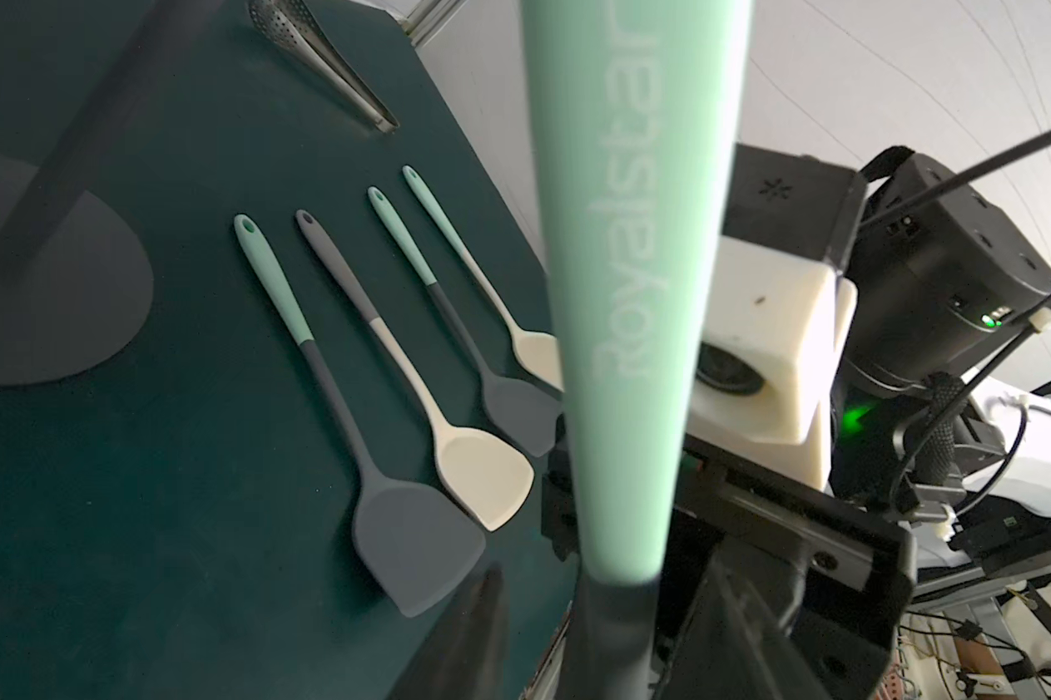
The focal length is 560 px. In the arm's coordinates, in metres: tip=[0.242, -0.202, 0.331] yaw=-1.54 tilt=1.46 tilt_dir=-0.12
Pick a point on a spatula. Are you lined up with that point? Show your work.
Spatula: at (419, 541)
Where the gripper would land if lowered vertically: (608, 607)
Offset right in the picture ~ 0.140 m (as if seen from straight overhead; perspective puts the point's pixel left of the landing spot)
Offset up in the picture ~ 0.180 m
Picture right, in the arm's axes = (cos(yaw), sin(yaw)) = (cos(-1.54), sin(-1.54)) = (0.031, -1.000)
Picture up, in the arm's axes = (-sin(yaw), cos(yaw)) = (1.000, 0.031)
Move = offset right * picture right + offset up * picture up = 0.140 * (0.031, -1.000) + 0.180 * (1.000, 0.031) = (0.184, -0.134) m
Goal = tip + move = (0.242, -0.202) + (0.184, -0.134) = (0.426, -0.336) m
Length of the move = sqrt(0.184**2 + (-0.134)**2) = 0.228 m
Lined up (within 0.02 m)? 0.228 >= 0.02, so no
